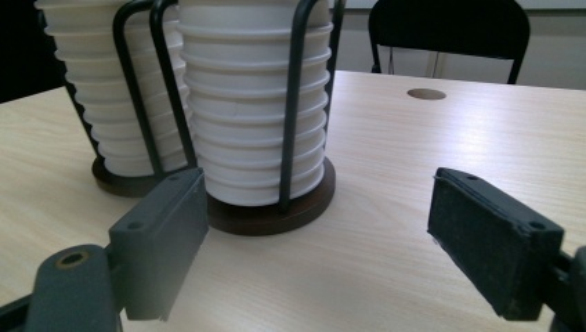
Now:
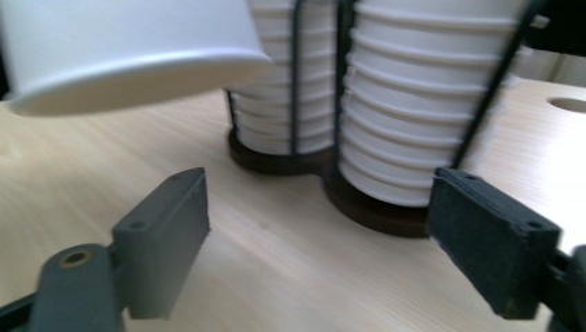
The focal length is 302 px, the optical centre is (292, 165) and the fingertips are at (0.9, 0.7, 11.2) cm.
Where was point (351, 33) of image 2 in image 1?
[173, 52]
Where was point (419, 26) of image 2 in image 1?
[223, 41]
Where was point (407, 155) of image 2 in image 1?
[247, 159]
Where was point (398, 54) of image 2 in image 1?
[210, 68]
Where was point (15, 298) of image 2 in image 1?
out of view
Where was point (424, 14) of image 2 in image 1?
[225, 29]
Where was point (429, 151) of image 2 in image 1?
[264, 152]
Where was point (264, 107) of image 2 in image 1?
[120, 130]
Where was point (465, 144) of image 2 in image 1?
[290, 141]
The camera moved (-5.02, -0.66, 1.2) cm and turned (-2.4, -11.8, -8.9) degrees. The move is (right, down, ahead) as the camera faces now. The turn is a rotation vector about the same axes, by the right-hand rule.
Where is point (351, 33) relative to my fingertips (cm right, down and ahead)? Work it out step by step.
Match in image 1: (173, 52)
Lens distortion: small
Without the rotation = (173, 52) rotated by (2.4, 11.8, 8.9) degrees = (258, 32)
Parallax in x = 258 - 351 = -93 px
Pixels from centre = 258 - 292 = -34 px
Depth = (focal length * move right - pixels from centre * move ahead) / parallax = (302 * (-5.02) - (-34) * 1.2) / (-93) = (-1516.04 - (-40.8)) / (-93) = -1475.24 / (-93) = 15.9 cm
Right of the camera = (x - centre x) * depth / focal length = (351 - 292) * 15.9 / 302 = 3.1 cm
Down from the camera = (y - centre y) * depth / focal length = (33 - 165) * 15.9 / 302 = -6.9 cm
Offset = (right, down, depth) - fingertips = (3.1, -6.9, 15.9) - (0.9, 0.7, 11.2) = (2.2, -7.6, 4.7) cm
Would the fingertips close on that exact spot? no
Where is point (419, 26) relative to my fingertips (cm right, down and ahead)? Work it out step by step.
Match in image 1: (223, 41)
Lens distortion: small
Without the rotation = (223, 41) rotated by (2.4, 11.8, 8.9) degrees = (306, 24)
Parallax in x = 306 - 419 = -113 px
Pixels from centre = 306 - 292 = 14 px
Depth = (focal length * move right - pixels from centre * move ahead) / parallax = (302 * (-5.02) - 14 * 1.2) / (-113) = (-1516.04 - 16.8) / (-113) = -1532.84 / (-113) = 13.6 cm
Right of the camera = (x - centre x) * depth / focal length = (419 - 292) * 13.6 / 302 = 5.7 cm
Down from the camera = (y - centre y) * depth / focal length = (26 - 165) * 13.6 / 302 = -6.3 cm
Offset = (right, down, depth) - fingertips = (5.7, -6.3, 13.6) - (0.9, 0.7, 11.2) = (4.8, -7.0, 2.4) cm
Would the fingertips close on that exact spot? no
